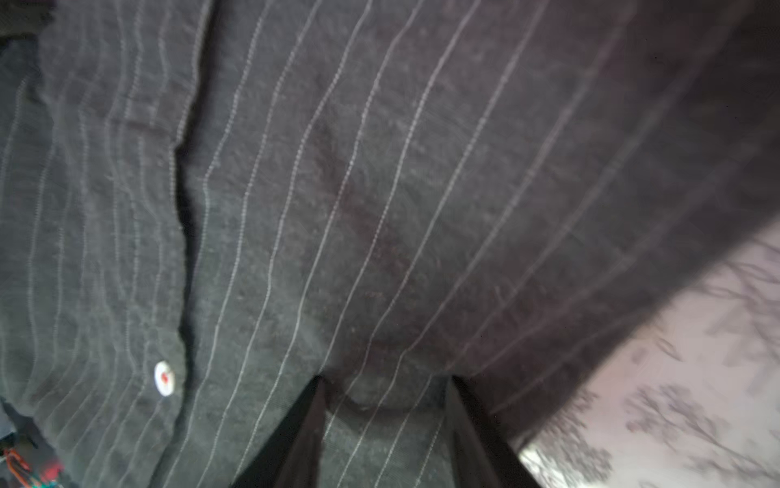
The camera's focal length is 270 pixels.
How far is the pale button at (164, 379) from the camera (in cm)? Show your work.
Physical span ≈ 1.6 cm
Opposite edges: (162, 361), (166, 396)
Span in the image = √((166 - 162)² + (396 - 361)²) = 35 px
Distance = focal length × physical span / span in the image = 270 × 1.6 / 35 = 12.3 cm
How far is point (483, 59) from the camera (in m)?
0.066
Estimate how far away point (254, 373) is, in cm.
11.1
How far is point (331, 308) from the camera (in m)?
0.099
